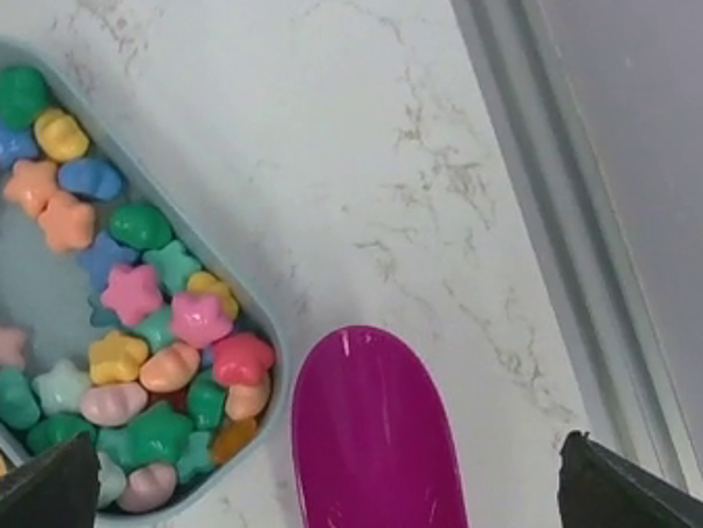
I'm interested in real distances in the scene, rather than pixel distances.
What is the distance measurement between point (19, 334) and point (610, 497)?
256 mm

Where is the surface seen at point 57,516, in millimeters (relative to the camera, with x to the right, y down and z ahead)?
(-46, 39, 122)

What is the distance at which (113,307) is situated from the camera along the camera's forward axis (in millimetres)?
306

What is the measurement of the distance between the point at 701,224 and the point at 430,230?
119 mm

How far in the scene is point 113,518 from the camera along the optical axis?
0.286 meters

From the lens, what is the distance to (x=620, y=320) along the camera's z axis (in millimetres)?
380

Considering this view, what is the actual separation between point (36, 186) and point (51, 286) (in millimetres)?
39

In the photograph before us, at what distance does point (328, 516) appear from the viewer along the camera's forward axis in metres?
0.294

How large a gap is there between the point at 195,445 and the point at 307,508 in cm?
4.8

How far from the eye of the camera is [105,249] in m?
0.314

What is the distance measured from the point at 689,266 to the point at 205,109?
22.8cm

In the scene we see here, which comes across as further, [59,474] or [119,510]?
[119,510]

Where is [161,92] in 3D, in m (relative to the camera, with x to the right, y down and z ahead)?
(-0.082, -0.073, 0.359)

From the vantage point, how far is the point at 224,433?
305 mm

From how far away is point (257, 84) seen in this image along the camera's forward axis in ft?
1.212

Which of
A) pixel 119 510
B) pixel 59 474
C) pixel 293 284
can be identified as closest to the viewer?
pixel 59 474

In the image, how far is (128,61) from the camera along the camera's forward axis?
14.16 inches

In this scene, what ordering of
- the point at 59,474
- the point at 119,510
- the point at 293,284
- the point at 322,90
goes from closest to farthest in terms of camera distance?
the point at 59,474 < the point at 119,510 < the point at 293,284 < the point at 322,90

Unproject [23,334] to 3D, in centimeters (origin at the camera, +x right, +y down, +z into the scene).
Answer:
(-12.8, 2.8, 31.4)

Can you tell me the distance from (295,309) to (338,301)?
0.019 metres

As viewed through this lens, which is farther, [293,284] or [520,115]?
[520,115]

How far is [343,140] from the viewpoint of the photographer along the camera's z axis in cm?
37.1

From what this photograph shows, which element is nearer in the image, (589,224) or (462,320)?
(462,320)
